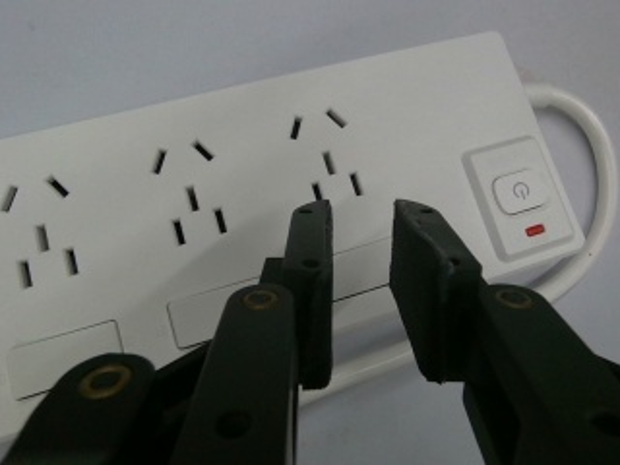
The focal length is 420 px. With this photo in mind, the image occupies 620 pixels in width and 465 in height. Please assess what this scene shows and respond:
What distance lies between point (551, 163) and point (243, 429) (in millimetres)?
135

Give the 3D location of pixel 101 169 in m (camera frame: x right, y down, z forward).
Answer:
(-0.064, -0.019, 0.132)

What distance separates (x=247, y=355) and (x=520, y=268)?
0.105m

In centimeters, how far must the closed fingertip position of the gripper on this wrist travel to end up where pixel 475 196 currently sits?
4.7

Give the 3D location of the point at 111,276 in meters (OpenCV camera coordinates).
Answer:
(-0.058, 0.013, 0.126)

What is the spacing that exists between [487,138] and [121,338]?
0.131 m

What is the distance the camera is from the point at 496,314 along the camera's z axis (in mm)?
70

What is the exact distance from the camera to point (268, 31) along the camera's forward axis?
0.554ft

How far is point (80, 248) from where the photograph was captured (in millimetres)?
127

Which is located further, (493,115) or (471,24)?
(471,24)

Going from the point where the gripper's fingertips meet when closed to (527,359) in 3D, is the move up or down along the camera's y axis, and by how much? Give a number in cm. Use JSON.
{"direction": "down", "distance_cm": 1.7}

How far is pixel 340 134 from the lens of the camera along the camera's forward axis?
138mm

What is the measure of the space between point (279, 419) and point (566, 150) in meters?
0.168

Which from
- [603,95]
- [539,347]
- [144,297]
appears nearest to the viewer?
[539,347]

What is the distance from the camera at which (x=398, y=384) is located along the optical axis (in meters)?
0.147

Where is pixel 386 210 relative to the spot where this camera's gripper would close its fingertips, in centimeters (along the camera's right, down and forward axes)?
(0.8, -0.9, 2.2)

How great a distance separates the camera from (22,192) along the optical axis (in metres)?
0.130

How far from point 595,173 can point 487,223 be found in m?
0.070

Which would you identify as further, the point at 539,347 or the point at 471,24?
the point at 471,24

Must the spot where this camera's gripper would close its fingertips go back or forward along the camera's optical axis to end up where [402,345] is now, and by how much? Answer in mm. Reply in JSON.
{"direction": "forward", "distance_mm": 25}

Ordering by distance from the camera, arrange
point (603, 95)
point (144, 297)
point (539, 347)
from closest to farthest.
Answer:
point (539, 347), point (144, 297), point (603, 95)

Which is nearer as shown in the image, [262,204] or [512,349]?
[512,349]

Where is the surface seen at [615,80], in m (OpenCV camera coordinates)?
(0.133, -0.066, 0.174)

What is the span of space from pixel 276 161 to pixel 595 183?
13.0cm

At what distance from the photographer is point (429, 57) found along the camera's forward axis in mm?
145

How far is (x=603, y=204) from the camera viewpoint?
158 millimetres

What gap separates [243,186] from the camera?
0.436 feet
